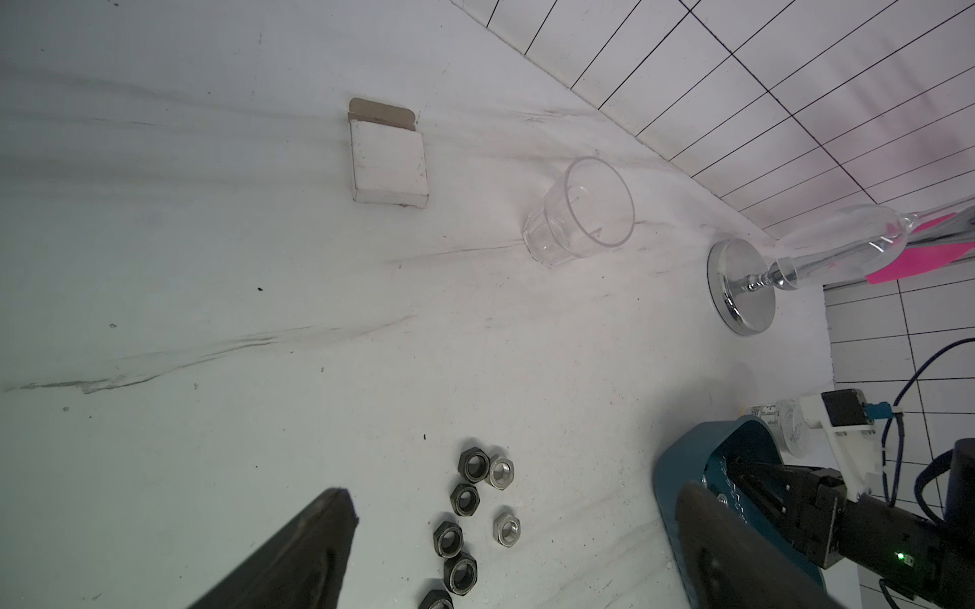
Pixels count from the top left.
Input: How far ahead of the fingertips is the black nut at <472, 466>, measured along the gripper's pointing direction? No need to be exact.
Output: 14 centimetres.
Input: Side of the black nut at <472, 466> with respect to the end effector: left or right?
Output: Left.
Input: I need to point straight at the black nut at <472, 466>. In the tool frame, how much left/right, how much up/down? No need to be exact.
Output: Left by 2 centimetres; down by 16 centimetres.
